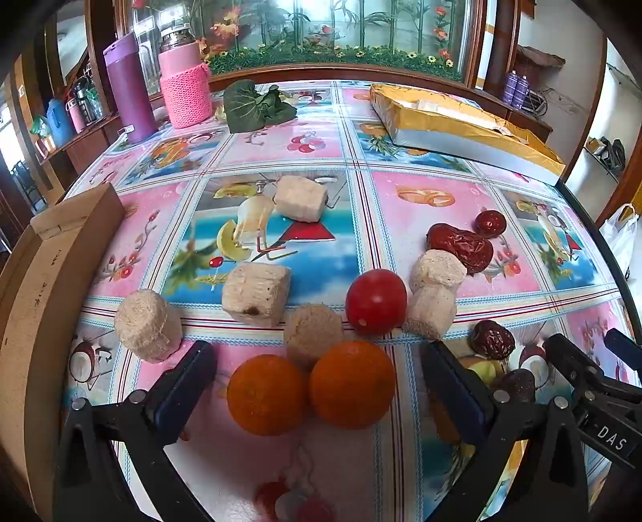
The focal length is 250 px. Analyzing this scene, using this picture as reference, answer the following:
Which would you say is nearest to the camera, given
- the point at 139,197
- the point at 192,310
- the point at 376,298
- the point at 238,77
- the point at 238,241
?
the point at 376,298

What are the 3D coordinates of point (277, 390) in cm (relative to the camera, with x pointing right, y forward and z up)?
(-1.5, 7.8, -4.2)

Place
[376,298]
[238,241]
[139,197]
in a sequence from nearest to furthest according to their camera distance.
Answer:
[376,298], [238,241], [139,197]

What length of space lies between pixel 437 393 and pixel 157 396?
4.27 inches

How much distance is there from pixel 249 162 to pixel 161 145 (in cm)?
19.9

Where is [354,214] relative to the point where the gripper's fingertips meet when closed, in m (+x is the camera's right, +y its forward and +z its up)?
(0.024, 0.038, 0.074)

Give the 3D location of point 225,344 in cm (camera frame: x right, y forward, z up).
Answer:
(-4.7, 11.4, -3.7)

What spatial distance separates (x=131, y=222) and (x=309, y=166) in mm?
172

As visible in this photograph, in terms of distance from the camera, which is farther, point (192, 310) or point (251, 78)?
point (251, 78)

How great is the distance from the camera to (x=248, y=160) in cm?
21.8

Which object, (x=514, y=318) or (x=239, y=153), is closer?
(x=514, y=318)

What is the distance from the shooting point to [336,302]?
129mm

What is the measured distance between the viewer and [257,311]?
101 mm

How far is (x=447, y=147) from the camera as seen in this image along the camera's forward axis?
0.226m

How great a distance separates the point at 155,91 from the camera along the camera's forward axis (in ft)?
2.745

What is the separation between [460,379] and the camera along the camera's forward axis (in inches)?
2.83

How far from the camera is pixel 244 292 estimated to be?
0.335 ft

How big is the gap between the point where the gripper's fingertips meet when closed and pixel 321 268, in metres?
0.038

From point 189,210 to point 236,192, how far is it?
0.137ft

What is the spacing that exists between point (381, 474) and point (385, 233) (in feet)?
0.459

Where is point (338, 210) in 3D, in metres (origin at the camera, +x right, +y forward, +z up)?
(0.013, 0.171, 0.043)

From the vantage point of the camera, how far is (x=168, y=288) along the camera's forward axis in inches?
5.23

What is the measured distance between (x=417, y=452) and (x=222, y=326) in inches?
4.49

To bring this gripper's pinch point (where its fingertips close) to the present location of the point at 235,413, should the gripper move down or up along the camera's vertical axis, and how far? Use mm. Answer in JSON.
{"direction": "down", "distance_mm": 18}

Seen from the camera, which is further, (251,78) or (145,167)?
(251,78)

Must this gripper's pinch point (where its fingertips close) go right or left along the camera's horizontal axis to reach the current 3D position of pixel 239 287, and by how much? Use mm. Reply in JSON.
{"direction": "left", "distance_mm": 35}

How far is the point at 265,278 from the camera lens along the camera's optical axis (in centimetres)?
10.5
